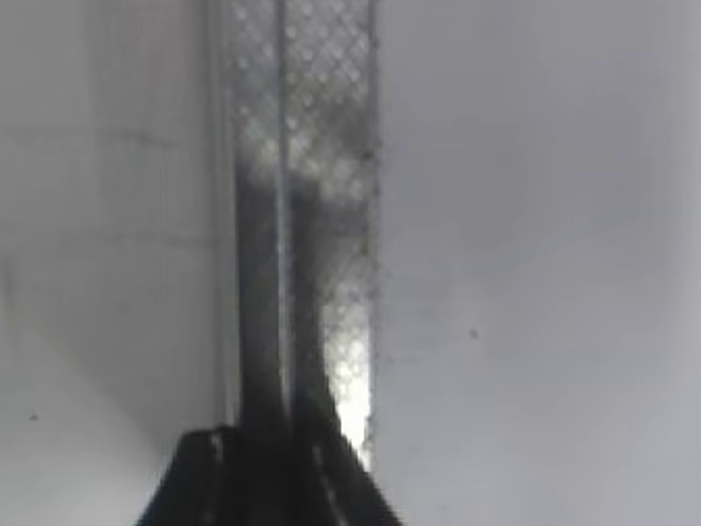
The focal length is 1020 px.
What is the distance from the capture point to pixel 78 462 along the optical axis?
0.408 ft

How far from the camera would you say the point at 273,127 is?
0.374ft

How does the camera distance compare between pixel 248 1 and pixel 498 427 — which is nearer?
pixel 248 1

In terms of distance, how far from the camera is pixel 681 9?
0.120 metres

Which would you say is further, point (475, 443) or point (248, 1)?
point (475, 443)

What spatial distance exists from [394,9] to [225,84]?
2.0 centimetres

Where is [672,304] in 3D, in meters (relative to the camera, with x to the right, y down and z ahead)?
(0.039, 0.005, 0.131)

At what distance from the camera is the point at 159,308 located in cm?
12.1

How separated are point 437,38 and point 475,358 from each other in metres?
0.039

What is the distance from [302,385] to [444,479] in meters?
0.023

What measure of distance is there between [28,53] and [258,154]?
28 millimetres

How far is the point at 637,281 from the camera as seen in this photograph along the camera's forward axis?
129 millimetres

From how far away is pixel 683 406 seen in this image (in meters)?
0.136

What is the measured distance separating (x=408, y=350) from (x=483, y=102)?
0.031 metres

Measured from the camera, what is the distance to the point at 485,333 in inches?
4.99

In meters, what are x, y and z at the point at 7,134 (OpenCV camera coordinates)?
(-0.038, -0.014, 0.111)

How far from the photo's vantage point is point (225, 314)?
121mm

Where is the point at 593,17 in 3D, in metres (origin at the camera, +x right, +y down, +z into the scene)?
(0.027, -0.027, 0.118)

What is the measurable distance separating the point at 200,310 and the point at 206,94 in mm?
26

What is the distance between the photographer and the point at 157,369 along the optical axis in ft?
0.403
